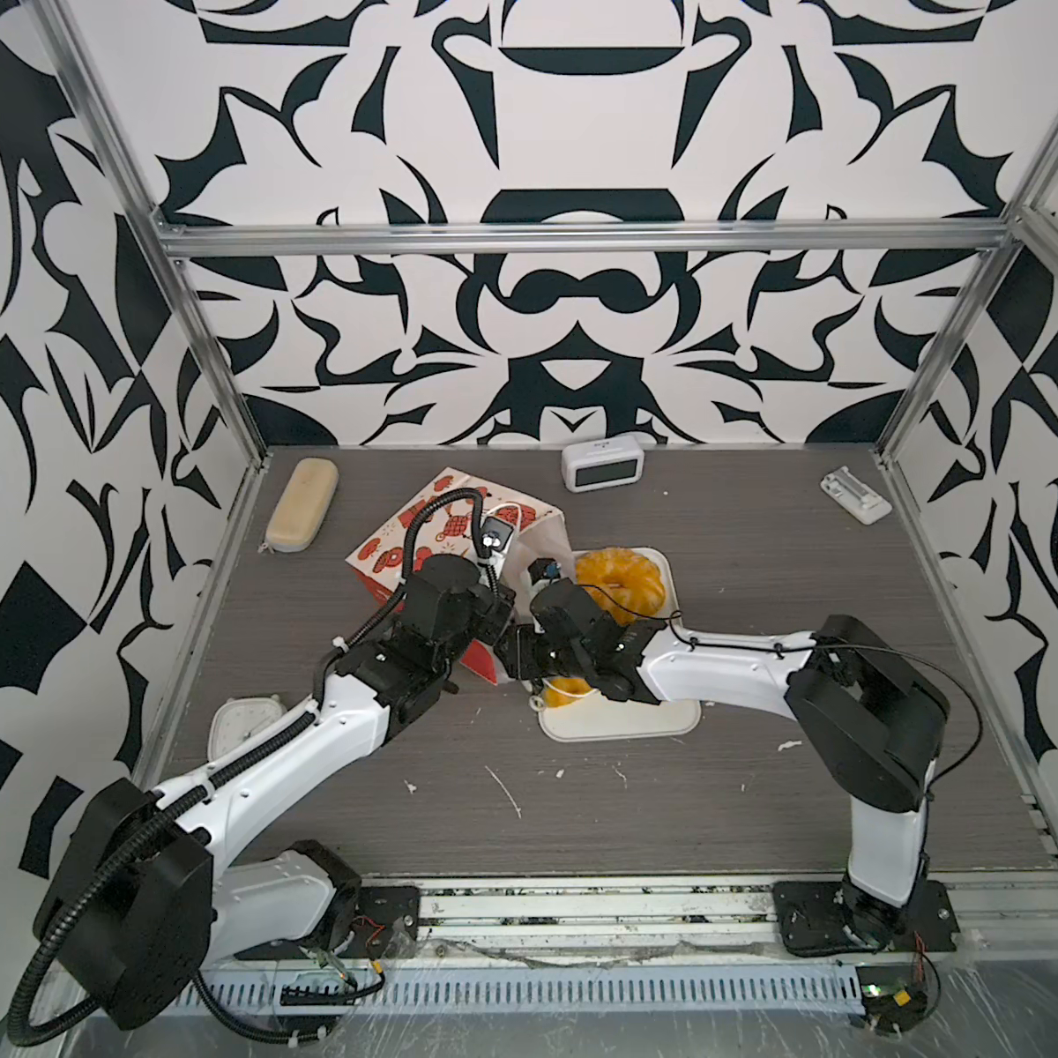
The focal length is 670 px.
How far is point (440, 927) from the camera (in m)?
0.759
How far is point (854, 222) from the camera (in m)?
0.962
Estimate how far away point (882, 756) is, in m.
0.484
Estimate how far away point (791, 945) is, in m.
0.733
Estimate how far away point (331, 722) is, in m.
0.531
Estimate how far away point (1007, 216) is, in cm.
93.2
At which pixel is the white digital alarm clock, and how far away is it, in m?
(619, 463), 1.114 m
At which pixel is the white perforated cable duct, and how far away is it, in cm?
(426, 987), 71.5 cm
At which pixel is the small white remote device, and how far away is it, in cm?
(861, 501), 113.5 cm
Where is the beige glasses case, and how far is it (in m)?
(305, 501), 1.108 m
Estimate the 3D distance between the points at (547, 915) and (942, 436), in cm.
96.1
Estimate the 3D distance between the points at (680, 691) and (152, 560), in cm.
77.5
